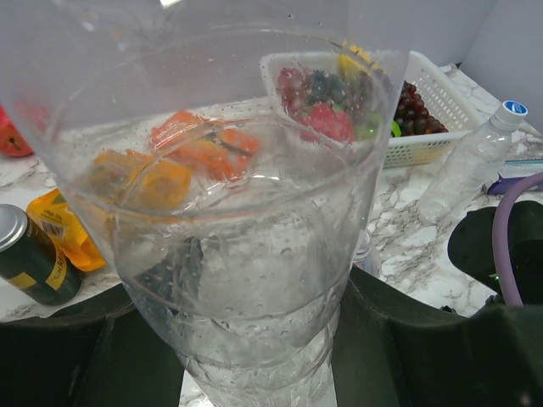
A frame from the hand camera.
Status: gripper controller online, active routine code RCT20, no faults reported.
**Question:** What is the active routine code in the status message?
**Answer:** RCT20

**Question:** Which object has the greater depth, the spot at 42,313 or the dark can at 30,254? Tell me briefly.
**Answer:** Looks like the spot at 42,313.

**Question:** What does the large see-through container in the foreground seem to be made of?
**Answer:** It seems to be made of clear plastic.

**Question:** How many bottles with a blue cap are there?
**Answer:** There is one bottle with a blue cap.

**Question:** Estimate the camera's range to the spot at 130,316. [m] No need to be exact. Tell me briefly.
**Answer:** About 0.08 m from the camera.

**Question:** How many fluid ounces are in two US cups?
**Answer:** 16 fluid ounces

**Question:** How far does the dark can at 30,254 sit from the spot at 42,313? [m] No need to be exact. Tell me briefly.
**Answer:** Roughly 0.12 m in a straight line.

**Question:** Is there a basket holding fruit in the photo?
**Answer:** Yes, there is.

**Question:** is the spot at 437,335 nearer to camera compared to the spot at 474,170
**Answer:** Yes

